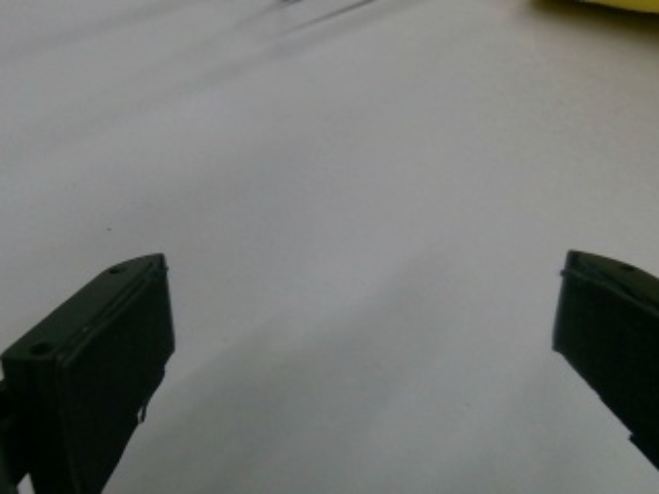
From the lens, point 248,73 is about 8 inches away.
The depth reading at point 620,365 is 3 inches.
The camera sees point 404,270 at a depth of 6 inches.
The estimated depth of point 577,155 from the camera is 8 inches.
